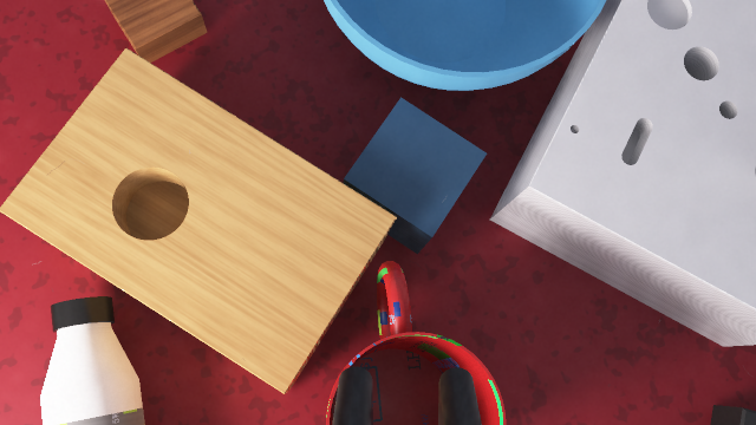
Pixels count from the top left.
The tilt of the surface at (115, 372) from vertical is 37 degrees.
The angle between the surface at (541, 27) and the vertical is 36 degrees.
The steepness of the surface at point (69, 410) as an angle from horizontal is 11 degrees.
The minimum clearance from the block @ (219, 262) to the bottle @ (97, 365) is 0.8 centimeters.
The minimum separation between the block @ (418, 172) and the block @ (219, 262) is 0.5 centimeters.
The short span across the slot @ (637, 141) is 0.9 centimeters.
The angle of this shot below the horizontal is 77 degrees.
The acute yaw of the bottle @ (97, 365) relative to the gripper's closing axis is 79 degrees.
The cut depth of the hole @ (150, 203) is 2.7 centimeters.
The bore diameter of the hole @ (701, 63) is 1.9 centimeters.
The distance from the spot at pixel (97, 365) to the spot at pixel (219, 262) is 8.1 centimeters.
